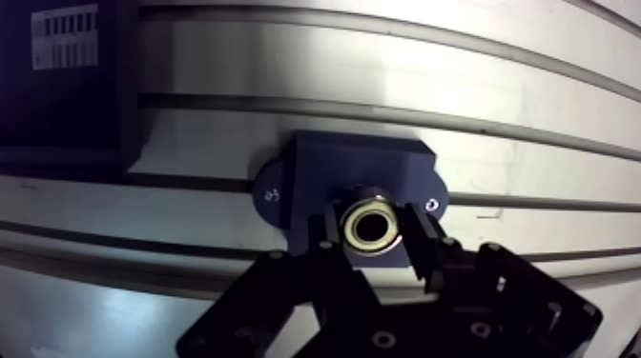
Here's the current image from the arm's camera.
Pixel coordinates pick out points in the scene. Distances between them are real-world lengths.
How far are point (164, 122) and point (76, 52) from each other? 69 millimetres
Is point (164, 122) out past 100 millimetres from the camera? Yes
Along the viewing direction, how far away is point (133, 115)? 179 millimetres
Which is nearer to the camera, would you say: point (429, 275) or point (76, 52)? Point (429, 275)
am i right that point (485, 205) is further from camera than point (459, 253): Yes
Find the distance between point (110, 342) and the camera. 255 millimetres
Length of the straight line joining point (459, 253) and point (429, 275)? 15 millimetres
